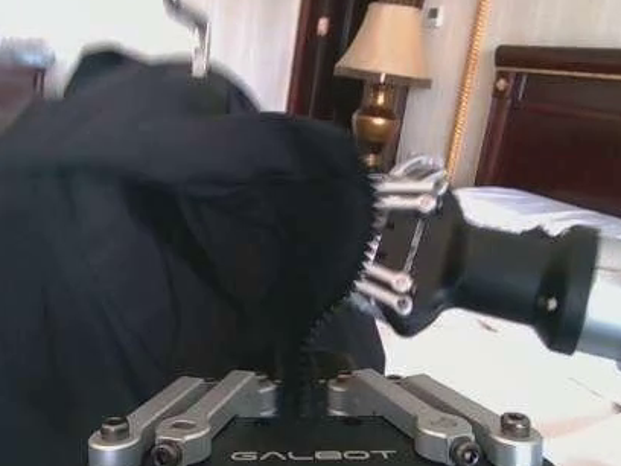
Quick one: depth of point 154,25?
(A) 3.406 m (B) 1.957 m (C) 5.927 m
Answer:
(A) 3.406 m
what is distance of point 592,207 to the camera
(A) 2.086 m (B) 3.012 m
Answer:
(A) 2.086 m
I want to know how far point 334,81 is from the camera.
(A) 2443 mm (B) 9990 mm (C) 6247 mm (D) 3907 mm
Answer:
(D) 3907 mm
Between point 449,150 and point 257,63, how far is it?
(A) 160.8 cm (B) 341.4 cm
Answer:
(A) 160.8 cm
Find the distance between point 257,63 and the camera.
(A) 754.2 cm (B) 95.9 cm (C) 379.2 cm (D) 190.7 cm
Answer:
(C) 379.2 cm
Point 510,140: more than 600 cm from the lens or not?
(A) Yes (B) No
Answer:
(B) No
